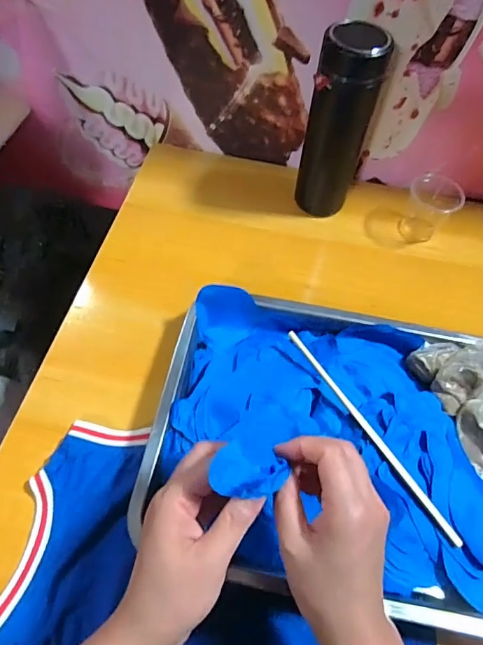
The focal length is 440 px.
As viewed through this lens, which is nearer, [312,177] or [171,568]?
[171,568]

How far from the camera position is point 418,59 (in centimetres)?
53.7

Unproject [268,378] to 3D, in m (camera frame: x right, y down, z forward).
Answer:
(0.026, 0.054, 0.426)

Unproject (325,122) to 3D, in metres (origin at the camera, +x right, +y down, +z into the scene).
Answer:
(0.102, -0.241, 0.531)

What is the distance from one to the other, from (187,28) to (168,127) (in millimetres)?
149

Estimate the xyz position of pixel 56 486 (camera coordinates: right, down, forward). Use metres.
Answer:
(-0.167, 0.147, 0.396)

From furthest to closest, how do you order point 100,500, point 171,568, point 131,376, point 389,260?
point 389,260 → point 131,376 → point 100,500 → point 171,568

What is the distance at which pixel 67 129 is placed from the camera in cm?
72.6

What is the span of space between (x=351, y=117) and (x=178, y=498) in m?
0.462

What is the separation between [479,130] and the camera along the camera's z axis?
624mm

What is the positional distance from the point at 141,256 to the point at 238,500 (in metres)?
0.355

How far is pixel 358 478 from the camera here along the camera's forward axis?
0.275m

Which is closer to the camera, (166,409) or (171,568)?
(171,568)

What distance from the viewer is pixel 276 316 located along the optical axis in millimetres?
474

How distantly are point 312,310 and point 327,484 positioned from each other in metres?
0.236

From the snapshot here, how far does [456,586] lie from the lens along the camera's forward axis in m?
0.366

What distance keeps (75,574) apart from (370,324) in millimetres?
362

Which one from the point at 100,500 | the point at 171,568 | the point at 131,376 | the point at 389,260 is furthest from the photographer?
the point at 389,260

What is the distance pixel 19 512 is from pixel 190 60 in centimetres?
56.7

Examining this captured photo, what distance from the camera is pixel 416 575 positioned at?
0.373 meters

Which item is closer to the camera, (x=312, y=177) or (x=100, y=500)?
(x=100, y=500)

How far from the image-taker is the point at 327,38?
18.26 inches

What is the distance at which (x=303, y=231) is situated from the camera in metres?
0.602
